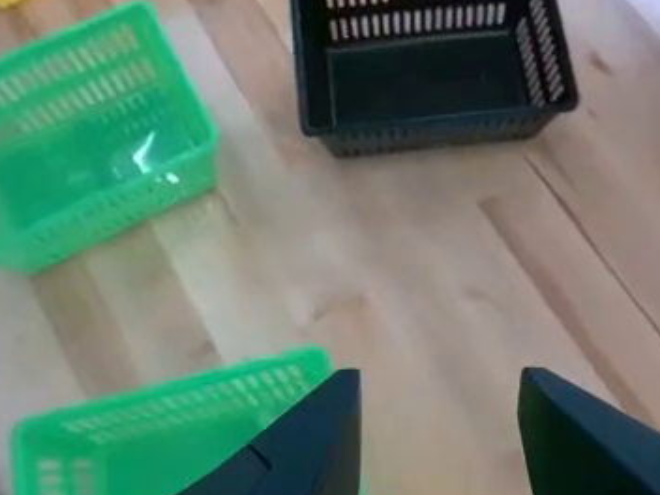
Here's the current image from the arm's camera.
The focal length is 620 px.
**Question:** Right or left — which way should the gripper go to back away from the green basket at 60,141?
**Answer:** Right

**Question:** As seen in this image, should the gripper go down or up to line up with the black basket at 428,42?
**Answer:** Up

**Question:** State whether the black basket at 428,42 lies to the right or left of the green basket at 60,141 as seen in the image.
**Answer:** Right

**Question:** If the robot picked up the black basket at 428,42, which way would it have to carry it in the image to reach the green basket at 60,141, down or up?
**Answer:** Down

